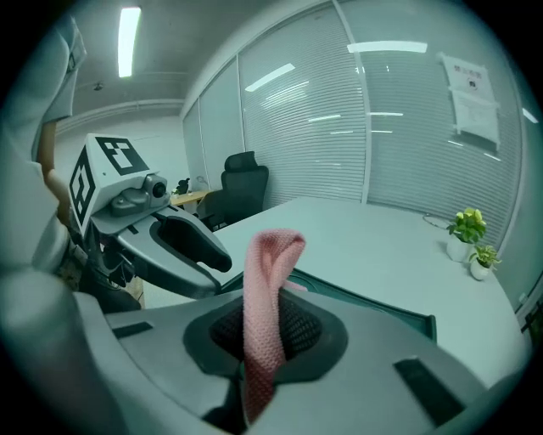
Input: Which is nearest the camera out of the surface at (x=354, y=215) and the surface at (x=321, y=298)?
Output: surface at (x=321, y=298)
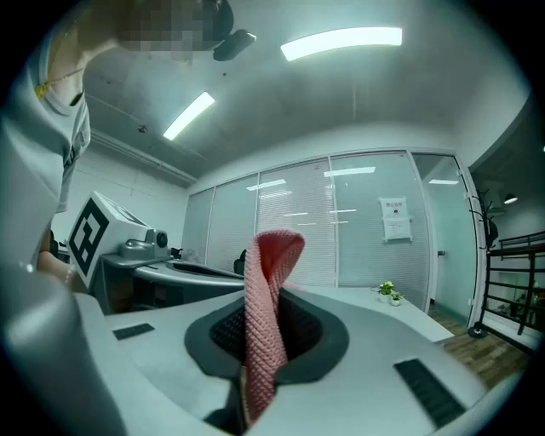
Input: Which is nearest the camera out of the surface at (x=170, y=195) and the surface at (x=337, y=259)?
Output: surface at (x=337, y=259)
